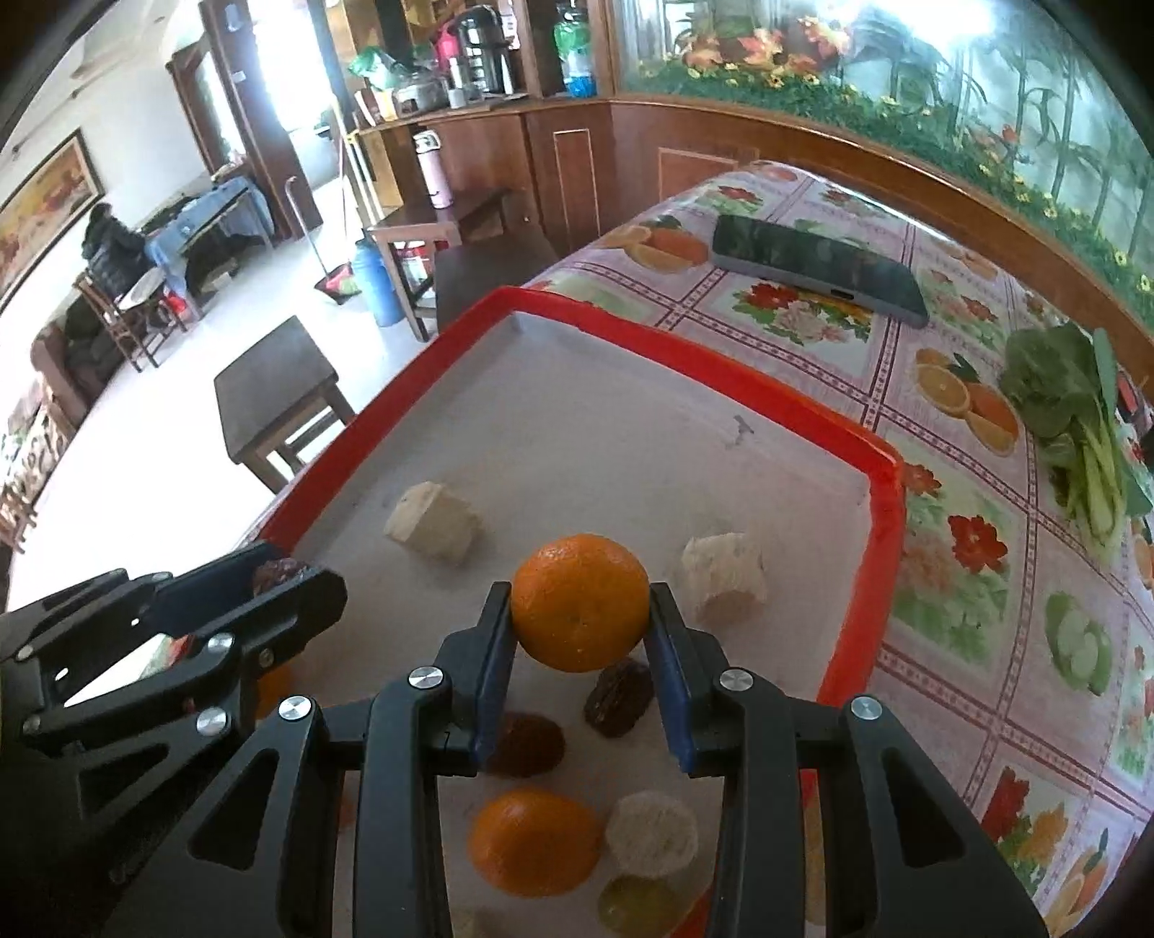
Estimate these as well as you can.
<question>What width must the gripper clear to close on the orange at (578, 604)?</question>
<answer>0.033 m</answer>
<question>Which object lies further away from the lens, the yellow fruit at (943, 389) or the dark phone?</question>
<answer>The dark phone</answer>
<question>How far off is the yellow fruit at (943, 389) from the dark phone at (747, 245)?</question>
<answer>0.161 m</answer>
